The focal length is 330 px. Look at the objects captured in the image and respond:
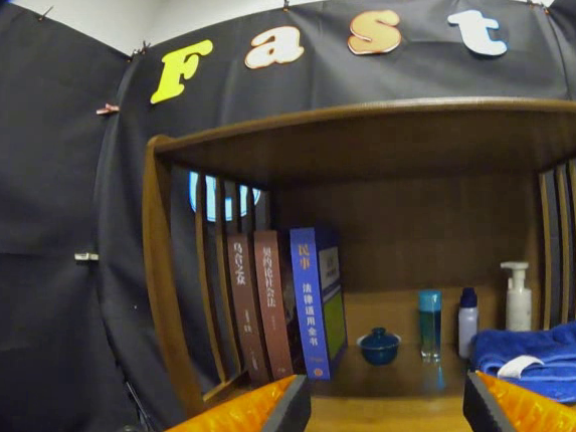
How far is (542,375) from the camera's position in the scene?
0.263 meters

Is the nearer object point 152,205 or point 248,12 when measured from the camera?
point 152,205

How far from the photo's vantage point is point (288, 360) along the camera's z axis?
51.3 cm

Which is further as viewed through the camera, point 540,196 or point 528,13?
point 528,13

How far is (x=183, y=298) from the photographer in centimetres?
109.3

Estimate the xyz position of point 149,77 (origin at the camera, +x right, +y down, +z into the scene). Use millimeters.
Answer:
(-729, -756, 1364)

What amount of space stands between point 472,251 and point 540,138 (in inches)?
12.20

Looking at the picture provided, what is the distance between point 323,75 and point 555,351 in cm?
119.2

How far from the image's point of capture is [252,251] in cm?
54.4

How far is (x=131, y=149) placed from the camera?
1.314 metres

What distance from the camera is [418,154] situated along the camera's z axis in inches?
19.23

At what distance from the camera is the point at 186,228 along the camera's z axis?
1.119 metres

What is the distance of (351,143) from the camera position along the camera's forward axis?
0.444 metres

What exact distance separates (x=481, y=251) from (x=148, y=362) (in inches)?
51.88

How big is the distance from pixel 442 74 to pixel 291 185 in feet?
2.739

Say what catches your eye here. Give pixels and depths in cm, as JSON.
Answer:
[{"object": "countertop", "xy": [389, 422], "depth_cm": 32.1}]

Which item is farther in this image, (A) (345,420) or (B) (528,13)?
(B) (528,13)

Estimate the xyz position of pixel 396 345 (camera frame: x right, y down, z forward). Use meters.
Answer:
(0.178, 0.258, 0.506)
